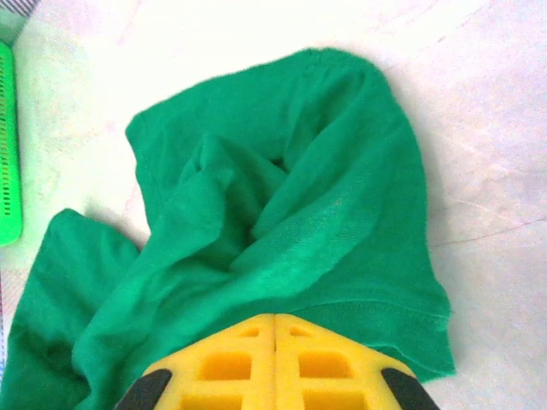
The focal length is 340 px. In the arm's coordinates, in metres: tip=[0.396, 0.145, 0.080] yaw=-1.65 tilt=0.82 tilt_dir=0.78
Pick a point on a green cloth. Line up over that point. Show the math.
Green cloth: at (282, 214)
Where the gripper would land: (357, 298)
Error right in the picture ≈ -0.030 m
Error up in the picture ≈ 0.034 m
Picture right, in the arm's axes = (cos(yaw), sin(yaw)) = (cos(-1.65), sin(-1.65)) = (-0.079, -0.997)
Picture up, in the arm's axes = (-sin(yaw), cos(yaw)) = (0.997, -0.079)
Move = error right * picture right + error up * picture up = -0.030 * (-0.079, -0.997) + 0.034 * (0.997, -0.079) = (0.036, 0.027) m
New position = tip + move = (0.396, 0.145) + (0.036, 0.027) = (0.432, 0.172) m
Length of the move = sqrt(0.036^2 + 0.027^2) = 0.045 m
Lined up before the move (within 0.02 m)? 0.045 >= 0.02, so no
